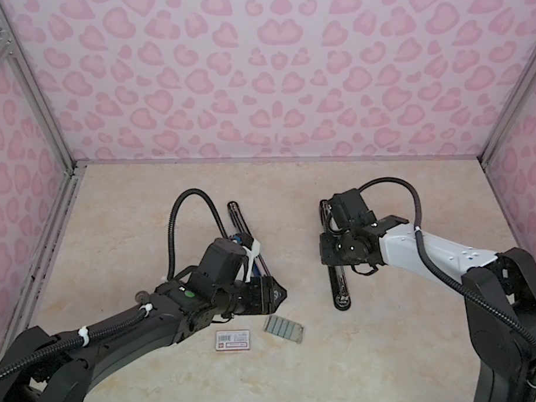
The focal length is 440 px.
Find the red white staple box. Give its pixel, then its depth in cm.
(225, 340), 88.8 cm
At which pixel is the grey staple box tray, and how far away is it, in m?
(284, 328), 0.918 m
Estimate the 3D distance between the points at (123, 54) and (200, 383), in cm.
73.8
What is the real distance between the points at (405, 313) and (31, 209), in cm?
92.0
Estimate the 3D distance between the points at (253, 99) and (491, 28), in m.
0.562
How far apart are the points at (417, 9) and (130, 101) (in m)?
0.704
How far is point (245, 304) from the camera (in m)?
0.754
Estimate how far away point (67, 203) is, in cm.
116.3
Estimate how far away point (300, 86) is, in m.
1.083
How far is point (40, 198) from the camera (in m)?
1.134
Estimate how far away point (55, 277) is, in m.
1.006
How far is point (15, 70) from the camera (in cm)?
99.5
